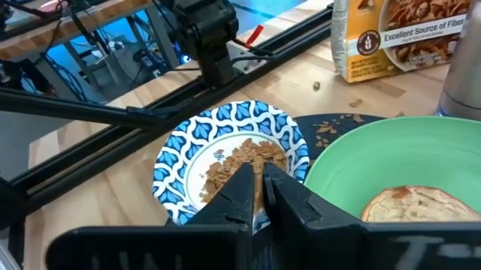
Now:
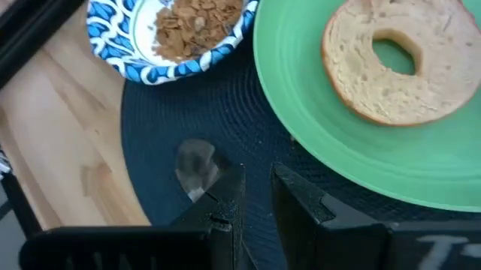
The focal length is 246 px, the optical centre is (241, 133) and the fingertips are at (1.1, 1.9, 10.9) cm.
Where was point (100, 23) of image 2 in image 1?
[165, 169]
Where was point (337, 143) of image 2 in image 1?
out of view
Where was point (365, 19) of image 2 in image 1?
[398, 214]
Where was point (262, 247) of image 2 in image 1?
out of view
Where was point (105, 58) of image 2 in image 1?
[163, 202]
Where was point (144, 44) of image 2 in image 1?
[194, 190]
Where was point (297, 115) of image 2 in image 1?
out of view
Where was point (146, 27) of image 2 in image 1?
[198, 174]
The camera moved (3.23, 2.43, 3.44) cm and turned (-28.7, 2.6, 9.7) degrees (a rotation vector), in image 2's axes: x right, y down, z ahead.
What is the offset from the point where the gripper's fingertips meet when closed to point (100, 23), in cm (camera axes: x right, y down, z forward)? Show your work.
Same point in image 1: (165, 169)
Lens distortion: small
Corrected for the turn = (165, 169) rotated by (28.7, -2.6, -9.7) degrees = (146, 56)
Disparity in x = 146 - 100 = 46 px
Pixels from centre = 146 - 241 = -95 px
Depth = (focal length * move right - pixels from centre * move ahead) / disparity = (246 * 3.23 - (-95) * 3.44) / 46 = (794.58 - (-326.8)) / 46 = 1121.38 / 46 = 24.4 cm
Right of the camera: about -14.3 cm
Down from the camera: about -11.1 cm
Offset = (right, down, depth) - fingertips = (-14.3, -11.1, 24.4) - (1.1, 1.9, 10.9) = (-15.4, -13.0, 13.5) cm
Would the fingertips close on that exact spot? no
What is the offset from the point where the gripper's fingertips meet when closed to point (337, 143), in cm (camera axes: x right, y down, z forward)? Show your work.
Same point in image 1: out of view, so can't triangulate
Depth by eye: about 18.3 cm
Right of the camera = (x - centre x) * depth / focal length = (337 - 241) * 18.3 / 246 = 7.1 cm
Down from the camera = (y - centre y) * depth / focal length = (143 - 133) * 18.3 / 246 = 0.7 cm
Offset = (right, down, depth) - fingertips = (7.1, 0.7, 18.3) - (1.1, 1.9, 10.9) = (6.0, -1.2, 7.4) cm
Would the fingertips close on that exact spot? no
